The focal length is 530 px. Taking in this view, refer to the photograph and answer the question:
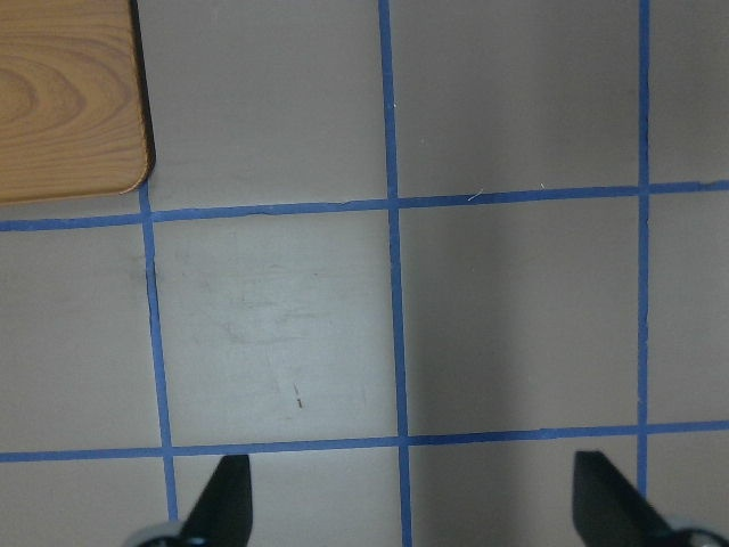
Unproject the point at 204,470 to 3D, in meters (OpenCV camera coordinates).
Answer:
(-0.170, 0.203, 0.542)

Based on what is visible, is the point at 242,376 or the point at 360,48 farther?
the point at 242,376

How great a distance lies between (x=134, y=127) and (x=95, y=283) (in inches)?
6.24

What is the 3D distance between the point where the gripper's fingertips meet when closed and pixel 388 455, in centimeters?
39.8

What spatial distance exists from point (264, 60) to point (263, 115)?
0.166 feet

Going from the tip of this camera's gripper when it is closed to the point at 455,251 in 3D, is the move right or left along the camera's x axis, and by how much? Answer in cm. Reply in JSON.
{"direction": "right", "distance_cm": 7.2}

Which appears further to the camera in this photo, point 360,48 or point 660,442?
point 660,442

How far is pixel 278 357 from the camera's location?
1.733 ft

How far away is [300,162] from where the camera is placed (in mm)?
508

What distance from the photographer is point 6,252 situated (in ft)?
1.709

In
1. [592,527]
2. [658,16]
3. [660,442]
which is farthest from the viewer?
[660,442]

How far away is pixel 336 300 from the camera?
522 millimetres

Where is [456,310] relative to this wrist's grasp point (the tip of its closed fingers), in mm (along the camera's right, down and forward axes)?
(74, -21, 361)

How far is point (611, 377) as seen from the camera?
1.724 ft

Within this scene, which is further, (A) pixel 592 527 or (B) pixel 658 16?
(B) pixel 658 16

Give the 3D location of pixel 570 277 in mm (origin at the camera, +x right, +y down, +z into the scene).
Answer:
(196, 5, 516)

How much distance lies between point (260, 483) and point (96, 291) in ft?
0.839

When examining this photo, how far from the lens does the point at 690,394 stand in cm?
52.6

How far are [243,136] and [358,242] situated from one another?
0.492 ft

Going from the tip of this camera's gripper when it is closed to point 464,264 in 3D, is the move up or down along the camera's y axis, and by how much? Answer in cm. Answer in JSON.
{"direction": "up", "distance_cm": 6.6}

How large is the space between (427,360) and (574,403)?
15.4cm

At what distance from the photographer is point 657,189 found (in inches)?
19.93

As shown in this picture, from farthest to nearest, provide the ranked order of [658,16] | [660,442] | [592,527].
[660,442]
[658,16]
[592,527]

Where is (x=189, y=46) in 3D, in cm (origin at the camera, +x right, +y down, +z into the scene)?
(-17.0, -21.5, 49.9)

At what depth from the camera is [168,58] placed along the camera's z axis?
1.640 feet

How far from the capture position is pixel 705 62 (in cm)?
49.3

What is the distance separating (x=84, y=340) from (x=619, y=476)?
0.530m
